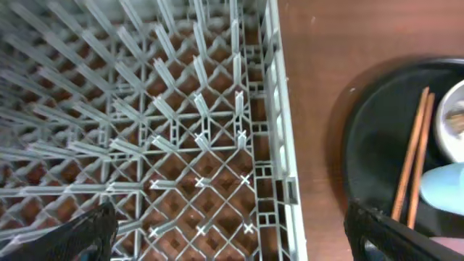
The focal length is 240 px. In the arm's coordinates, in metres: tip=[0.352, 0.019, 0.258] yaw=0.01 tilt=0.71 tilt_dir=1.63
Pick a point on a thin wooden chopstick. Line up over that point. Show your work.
Thin wooden chopstick: pixel (428, 116)
Spot straight below the gripper: (238, 198)
Error right in the image ≈ 0.298 m
Error up in the image ≈ 0.128 m
Image right, in the arm's axes = (cos(yaw), sin(yaw)) = (cos(0.01), sin(0.01)) = (1.000, 0.010)
Image up, in the arm's axes = (-sin(yaw), cos(yaw)) = (-0.010, 1.000)
Move = error right × image right + error up × image up = 0.298 × (1.000, 0.010) + 0.128 × (-0.010, 1.000) = (0.297, 0.131) m
Target = tip + move = (0.352, 0.019) + (0.297, 0.131) = (0.649, 0.150) m
Length of the move = √(0.297² + 0.131²) = 0.325 m
Lined up already (within 0.02 m)? 0.325 ≥ 0.02, so no
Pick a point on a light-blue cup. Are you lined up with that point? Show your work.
Light-blue cup: pixel (442, 182)
Spot straight below the gripper: (238, 198)
Error right in the image ≈ 0.269 m
Error up in the image ≈ 0.024 m
Image right, in the arm's axes = (cos(yaw), sin(yaw)) = (cos(0.01), sin(0.01)) = (1.000, 0.010)
Image up, in the arm's axes = (-sin(yaw), cos(yaw)) = (-0.010, 1.000)
Move = error right × image right + error up × image up = 0.269 × (1.000, 0.010) + 0.024 × (-0.010, 1.000) = (0.269, 0.027) m
Target = tip + move = (0.352, 0.019) + (0.269, 0.027) = (0.621, 0.046) m
Length of the move = √(0.269² + 0.027²) = 0.270 m
Lined up (within 0.02 m)? 0.270 ≥ 0.02, so no
